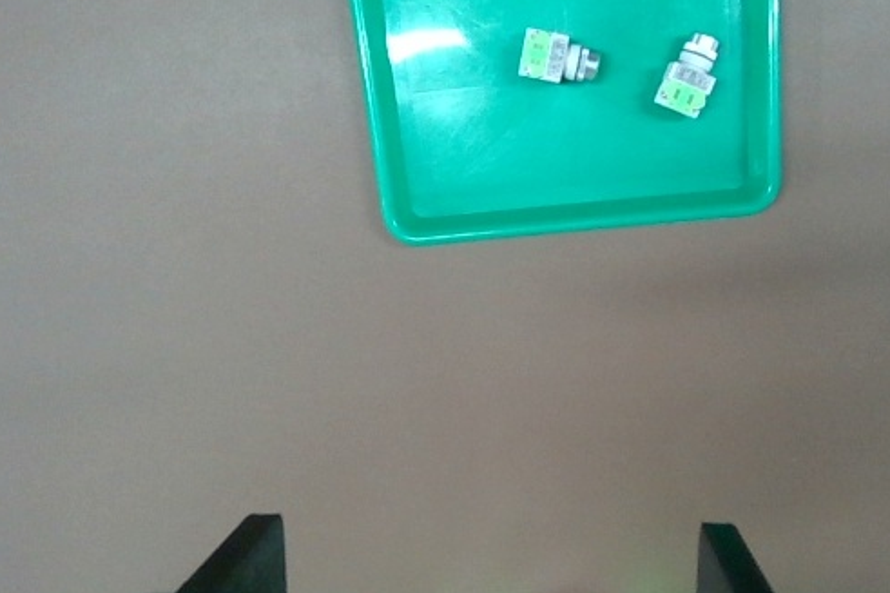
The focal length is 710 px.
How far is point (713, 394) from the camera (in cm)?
66.7
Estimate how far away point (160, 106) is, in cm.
59.5
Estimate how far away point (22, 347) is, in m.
0.654
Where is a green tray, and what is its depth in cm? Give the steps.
Position in the image: (488, 153)
Endpoints: (364, 88), (779, 47)
Span in the image = √((779 − 364)² + (88 − 47)²) = 417 px
Physical span ≈ 33.6 cm
Distance = focal length × physical span / span in the image = 710 × 33.6 / 417 = 57.2 cm
